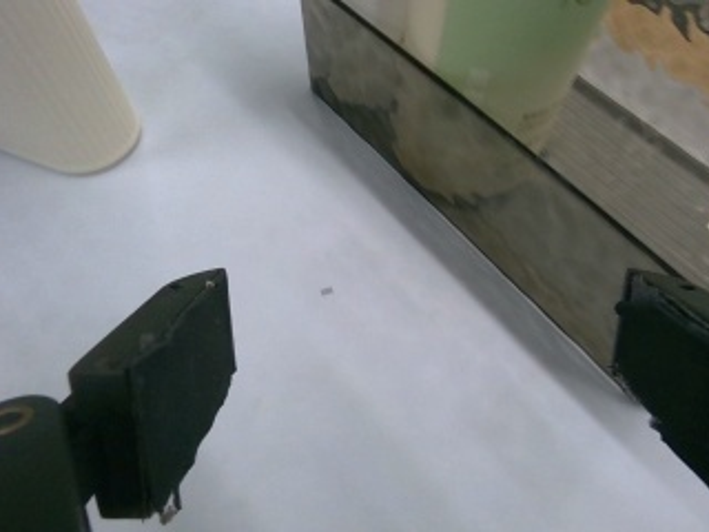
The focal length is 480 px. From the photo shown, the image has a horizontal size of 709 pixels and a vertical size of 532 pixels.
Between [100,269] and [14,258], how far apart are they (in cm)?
4.4

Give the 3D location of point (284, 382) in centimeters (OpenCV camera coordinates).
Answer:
(-3.0, 5.1, 21.0)

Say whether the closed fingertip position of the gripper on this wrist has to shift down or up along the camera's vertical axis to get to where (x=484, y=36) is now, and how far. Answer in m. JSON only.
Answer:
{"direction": "up", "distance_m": 0.092}

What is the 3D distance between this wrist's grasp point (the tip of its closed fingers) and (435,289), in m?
0.122

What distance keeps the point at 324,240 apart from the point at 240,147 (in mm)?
80

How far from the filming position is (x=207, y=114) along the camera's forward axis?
11.38 inches

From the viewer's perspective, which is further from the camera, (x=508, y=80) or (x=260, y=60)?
(x=260, y=60)

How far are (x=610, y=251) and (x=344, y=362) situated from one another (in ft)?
0.384

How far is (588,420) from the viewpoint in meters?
0.202

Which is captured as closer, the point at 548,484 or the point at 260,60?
the point at 548,484

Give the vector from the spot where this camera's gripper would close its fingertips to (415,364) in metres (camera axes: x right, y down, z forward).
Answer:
(0.013, 0.036, 0.102)

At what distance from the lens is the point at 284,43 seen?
0.320m

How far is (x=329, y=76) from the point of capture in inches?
10.56

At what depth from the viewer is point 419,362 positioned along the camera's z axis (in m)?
0.214

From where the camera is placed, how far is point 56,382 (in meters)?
0.212

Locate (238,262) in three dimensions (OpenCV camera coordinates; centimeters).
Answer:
(-5.7, -0.2, 24.0)

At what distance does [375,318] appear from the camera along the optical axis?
225 mm

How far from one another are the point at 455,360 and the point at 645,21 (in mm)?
215

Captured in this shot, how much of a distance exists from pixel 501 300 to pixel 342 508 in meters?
0.116

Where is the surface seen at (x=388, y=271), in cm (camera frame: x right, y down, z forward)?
(1.7, 0.3, 23.7)

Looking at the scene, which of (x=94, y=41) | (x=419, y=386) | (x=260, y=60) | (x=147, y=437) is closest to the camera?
(x=147, y=437)

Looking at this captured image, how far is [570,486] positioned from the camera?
0.621 feet

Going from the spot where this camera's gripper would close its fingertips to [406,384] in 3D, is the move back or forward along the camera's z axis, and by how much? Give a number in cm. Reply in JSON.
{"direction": "forward", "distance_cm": 9.8}

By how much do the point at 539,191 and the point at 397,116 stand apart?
0.277 feet

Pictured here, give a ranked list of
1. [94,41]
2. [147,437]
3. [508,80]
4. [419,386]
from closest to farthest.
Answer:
[147,437]
[508,80]
[419,386]
[94,41]

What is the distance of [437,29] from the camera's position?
182mm

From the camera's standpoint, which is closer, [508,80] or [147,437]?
[147,437]
